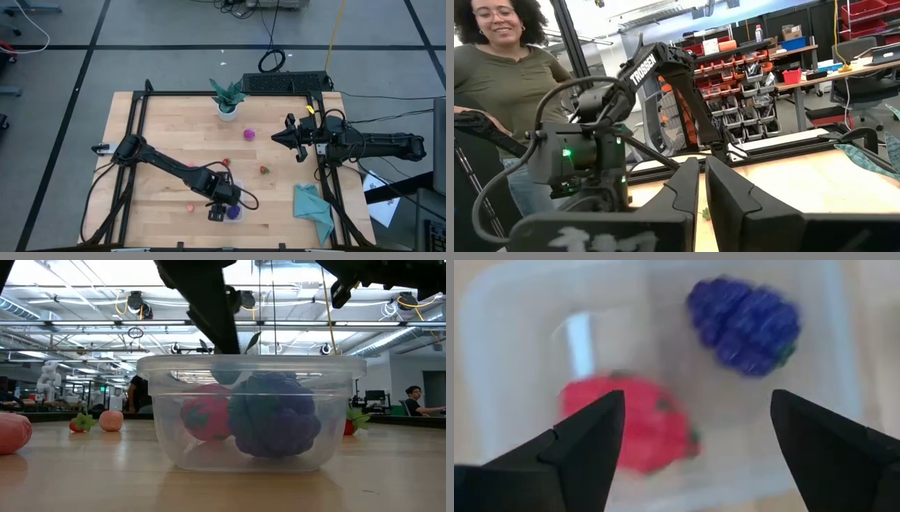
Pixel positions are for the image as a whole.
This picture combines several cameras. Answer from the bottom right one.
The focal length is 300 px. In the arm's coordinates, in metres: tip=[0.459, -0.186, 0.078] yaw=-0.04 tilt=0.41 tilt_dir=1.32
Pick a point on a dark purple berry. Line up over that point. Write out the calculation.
Dark purple berry: pixel (745, 325)
Spot straight below the gripper: (678, 391)
Offset right in the image ≈ 0.028 m
Offset up in the image ≈ 0.034 m
Image right, in the arm's axes = (cos(yaw), sin(yaw)) = (cos(-0.04), sin(-0.04)) = (0.999, -0.040)
Image up, in the arm's axes = (-sin(yaw), cos(yaw)) = (0.040, 0.999)
Move = offset right · image right + offset up · image up = 0.028 · (0.999, -0.040) + 0.034 · (0.040, 0.999) = (0.029, 0.033) m
Target = tip + move = (0.459, -0.186) + (0.029, 0.033) = (0.488, -0.153) m
Length of the move = √(0.029² + 0.033²) = 0.044 m
Lined up before moving (within 0.02 m)? 0.044 ≥ 0.02, so no
